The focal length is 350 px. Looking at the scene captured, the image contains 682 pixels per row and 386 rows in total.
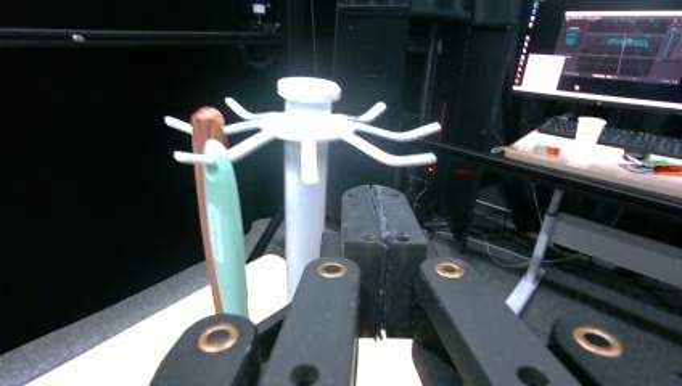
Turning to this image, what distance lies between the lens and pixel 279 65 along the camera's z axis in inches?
58.46

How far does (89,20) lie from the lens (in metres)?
1.016

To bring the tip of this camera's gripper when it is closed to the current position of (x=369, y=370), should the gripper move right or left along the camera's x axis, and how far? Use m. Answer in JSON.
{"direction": "right", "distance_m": 0.033}

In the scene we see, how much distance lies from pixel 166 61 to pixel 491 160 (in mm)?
1115

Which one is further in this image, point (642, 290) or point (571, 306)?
point (642, 290)

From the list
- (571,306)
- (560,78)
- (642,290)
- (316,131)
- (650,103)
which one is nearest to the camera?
(316,131)

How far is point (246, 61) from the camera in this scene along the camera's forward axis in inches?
55.30

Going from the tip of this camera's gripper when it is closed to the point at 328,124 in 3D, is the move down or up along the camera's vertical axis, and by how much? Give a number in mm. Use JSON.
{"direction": "up", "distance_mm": 34}

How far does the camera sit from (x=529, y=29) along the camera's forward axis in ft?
4.363

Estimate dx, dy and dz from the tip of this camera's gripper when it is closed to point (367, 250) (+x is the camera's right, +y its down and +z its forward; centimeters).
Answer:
(-0.3, 0.7, -3.3)

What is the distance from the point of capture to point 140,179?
1.269 metres

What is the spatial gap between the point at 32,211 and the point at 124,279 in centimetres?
42.0

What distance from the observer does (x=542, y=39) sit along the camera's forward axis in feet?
4.315

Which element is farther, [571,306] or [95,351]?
[571,306]

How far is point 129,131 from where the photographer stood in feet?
3.878

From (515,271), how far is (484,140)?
0.702 meters

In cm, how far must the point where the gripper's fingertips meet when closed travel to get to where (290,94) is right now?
6.1

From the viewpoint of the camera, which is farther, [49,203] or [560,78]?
[560,78]

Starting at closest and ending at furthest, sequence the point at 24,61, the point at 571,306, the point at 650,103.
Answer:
the point at 24,61
the point at 650,103
the point at 571,306

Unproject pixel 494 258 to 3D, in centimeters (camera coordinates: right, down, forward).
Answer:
(81.5, 34.7, 184.2)

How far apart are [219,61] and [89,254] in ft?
2.778

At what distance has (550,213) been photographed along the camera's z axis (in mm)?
1456

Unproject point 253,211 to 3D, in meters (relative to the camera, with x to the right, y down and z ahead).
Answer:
(-0.449, 0.098, 1.807)

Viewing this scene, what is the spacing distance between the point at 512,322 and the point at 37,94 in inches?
51.21

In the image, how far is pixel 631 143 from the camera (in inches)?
45.50

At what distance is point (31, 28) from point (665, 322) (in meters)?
2.399

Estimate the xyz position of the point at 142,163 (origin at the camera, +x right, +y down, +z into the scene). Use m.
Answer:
(-0.712, -0.105, 1.252)
